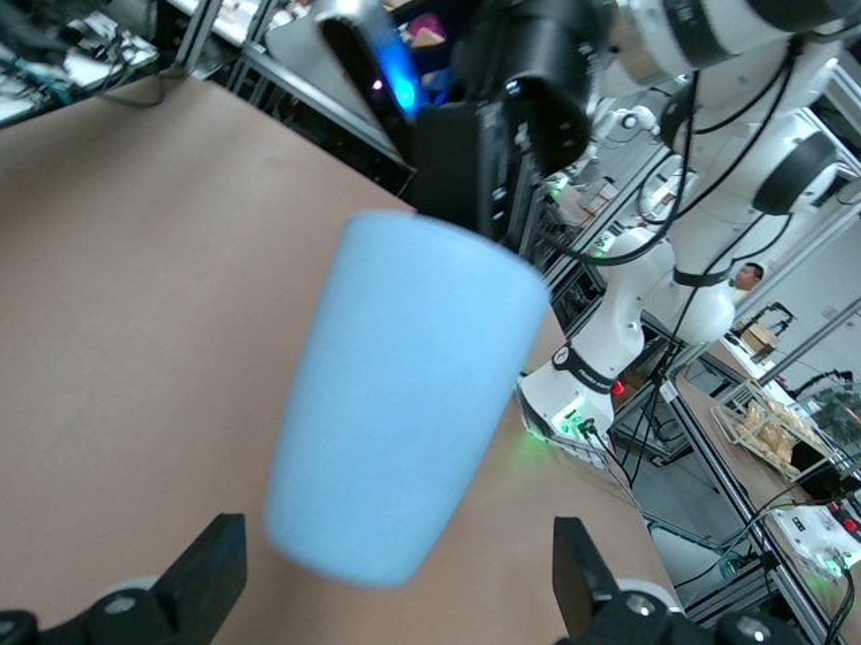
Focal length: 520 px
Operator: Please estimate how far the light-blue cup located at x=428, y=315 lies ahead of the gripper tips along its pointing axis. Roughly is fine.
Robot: About 3 centimetres, forward only.
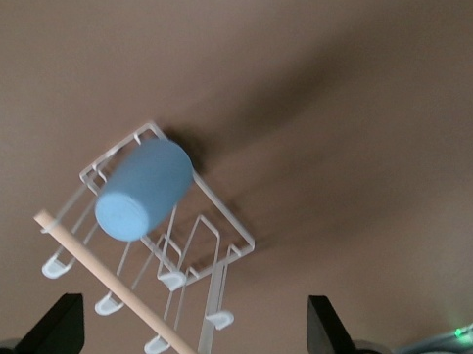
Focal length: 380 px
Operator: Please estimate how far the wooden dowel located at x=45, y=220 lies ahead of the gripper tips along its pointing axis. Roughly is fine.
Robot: About 17 centimetres, forward only.
